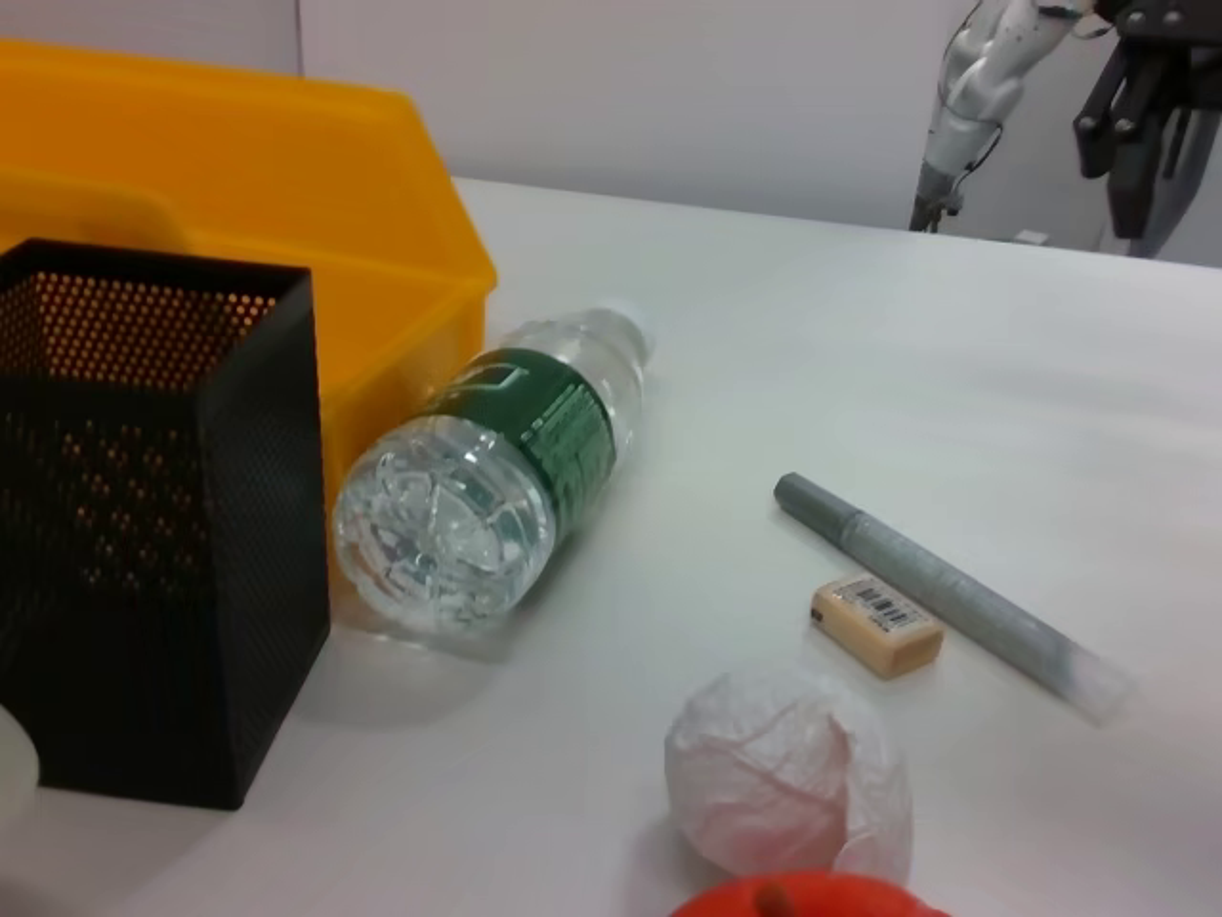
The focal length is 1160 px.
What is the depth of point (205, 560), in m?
0.242
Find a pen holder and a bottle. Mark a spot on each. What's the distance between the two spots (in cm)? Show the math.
Pen holder: at (144, 533), depth ≈ 23.9 cm
Bottle: at (497, 490), depth ≈ 31.3 cm
Difference across the image ≈ 6.6 cm
Depth difference = 31.3 - 23.9 = 7.4 cm
Straight-line distance = √(difference across the image² + depth difference²) = √(6.6² + 7.4²) = 9.9 cm
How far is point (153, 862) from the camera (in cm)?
25.9
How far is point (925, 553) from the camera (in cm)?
36.6
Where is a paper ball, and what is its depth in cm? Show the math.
Location: (787, 776)
Edge pixels: (665, 764), (906, 779)
Size in the image = √((906 - 665)² + (779 - 764)²) = 241 px
True size ≈ 5.1 cm
Depth = focal length · true size / size in the image = 1160 · 5.1 / 241 = 24.5 cm
